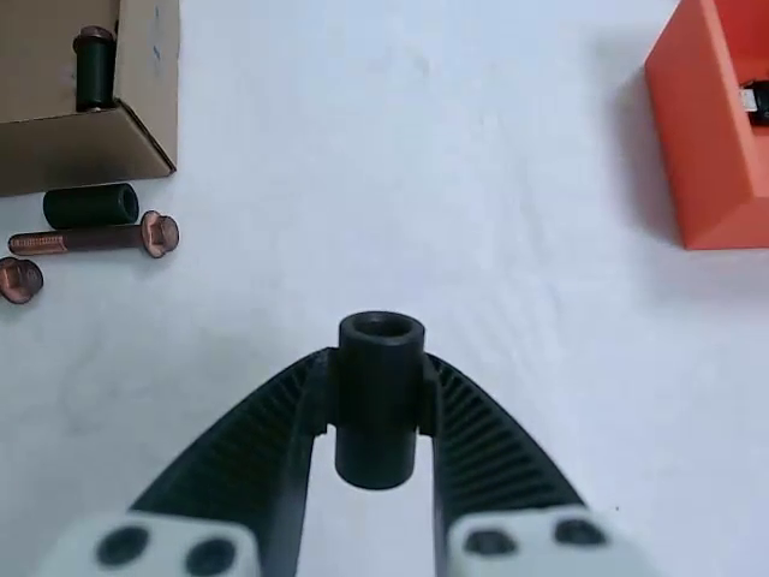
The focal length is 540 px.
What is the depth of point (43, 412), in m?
0.222
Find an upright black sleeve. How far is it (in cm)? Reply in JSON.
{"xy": [381, 398], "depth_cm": 12.5}
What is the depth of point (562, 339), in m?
0.223
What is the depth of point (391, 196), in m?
0.247
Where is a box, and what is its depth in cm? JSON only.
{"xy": [72, 144], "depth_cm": 22.6}
